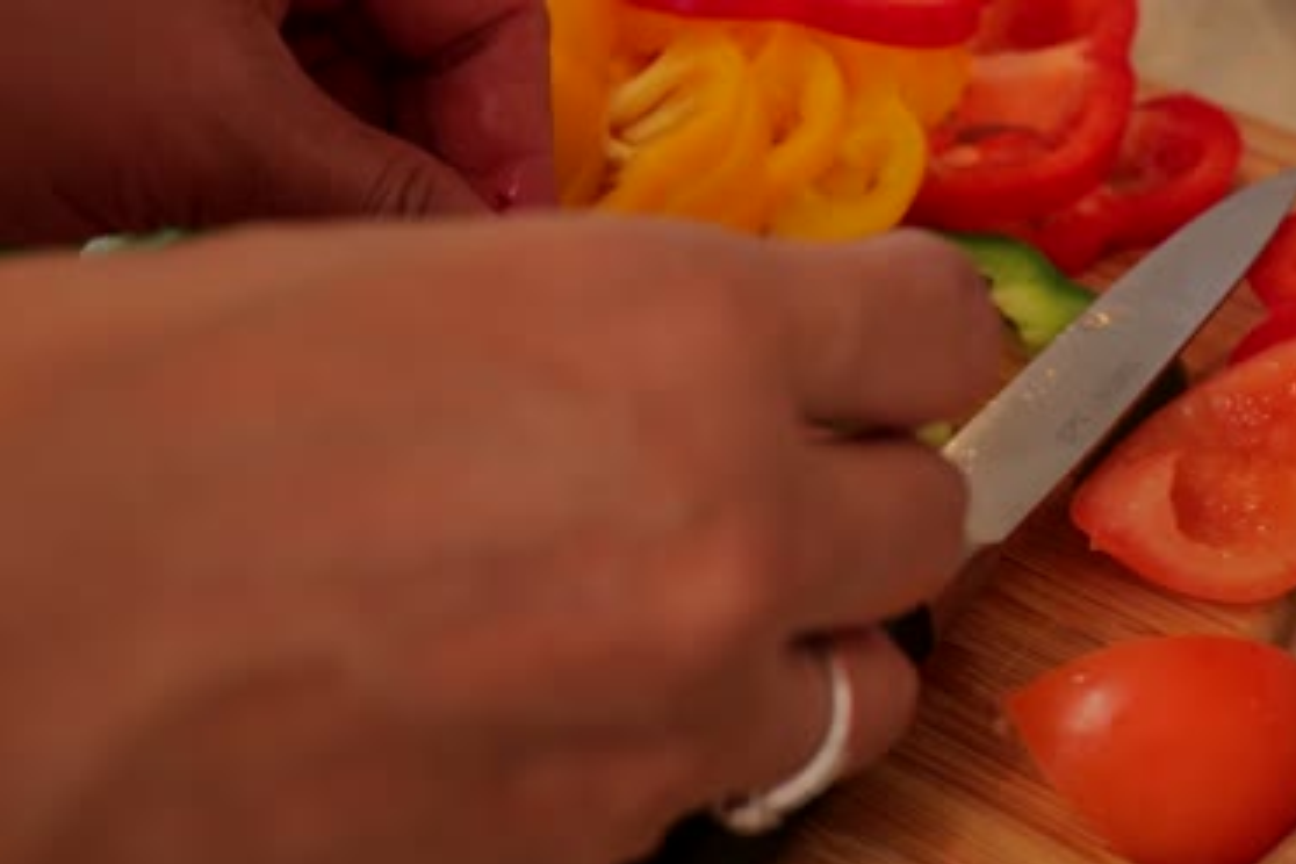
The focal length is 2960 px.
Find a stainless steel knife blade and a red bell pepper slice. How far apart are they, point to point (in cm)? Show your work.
Stainless steel knife blade: pixel (1109, 360), depth ≈ 58.1 cm
Red bell pepper slice: pixel (1147, 182), depth ≈ 66.5 cm
Difference in the image plane ≈ 4.7 cm
Depth difference = 66.5 − 58.1 = 8.4 cm
Straight-line distance = √(difference in the image plane² + depth difference²) = √(4.7² + 8.4²) = 9.6 cm
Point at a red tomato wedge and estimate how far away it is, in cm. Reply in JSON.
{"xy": [1179, 747], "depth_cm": 52.5}
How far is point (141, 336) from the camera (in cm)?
39.1
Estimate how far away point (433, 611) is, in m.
0.394
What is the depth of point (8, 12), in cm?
53.5
